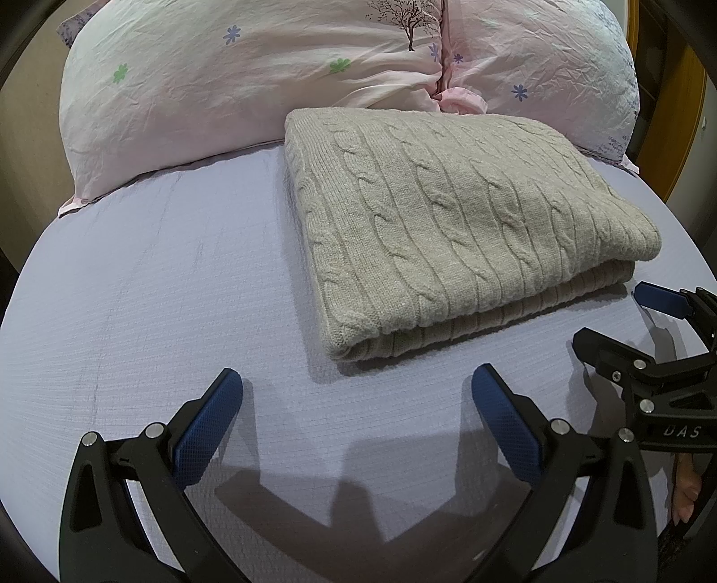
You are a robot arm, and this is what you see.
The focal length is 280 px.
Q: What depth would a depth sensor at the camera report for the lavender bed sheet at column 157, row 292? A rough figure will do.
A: ~14 cm
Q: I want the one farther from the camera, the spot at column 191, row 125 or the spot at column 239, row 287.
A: the spot at column 191, row 125
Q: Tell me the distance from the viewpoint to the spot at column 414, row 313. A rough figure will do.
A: ~9 cm
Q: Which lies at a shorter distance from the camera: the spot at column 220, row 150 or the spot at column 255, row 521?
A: the spot at column 255, row 521
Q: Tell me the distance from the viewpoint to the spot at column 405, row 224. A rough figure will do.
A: ~10 cm
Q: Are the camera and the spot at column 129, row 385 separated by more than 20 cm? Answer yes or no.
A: no
